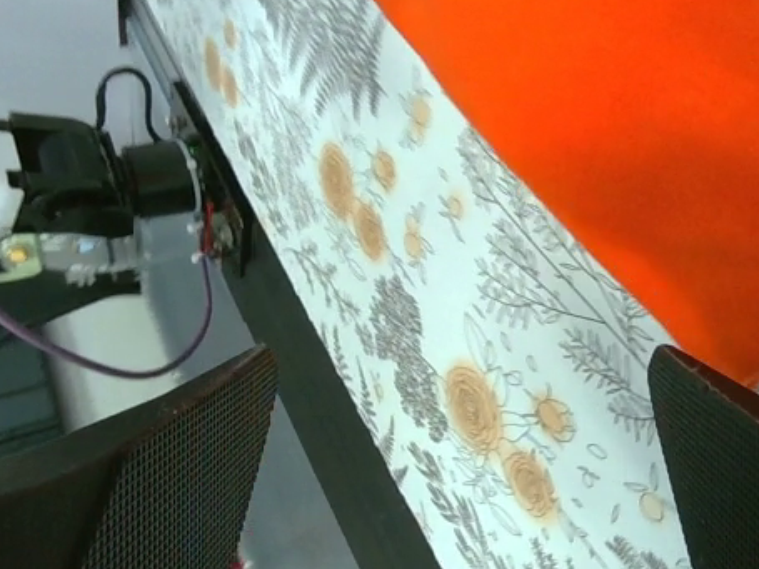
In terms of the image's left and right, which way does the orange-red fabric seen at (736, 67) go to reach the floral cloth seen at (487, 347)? Left.
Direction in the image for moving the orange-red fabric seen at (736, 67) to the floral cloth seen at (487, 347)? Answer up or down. Down.
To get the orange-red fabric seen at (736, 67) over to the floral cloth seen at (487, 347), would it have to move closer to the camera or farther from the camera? Farther.
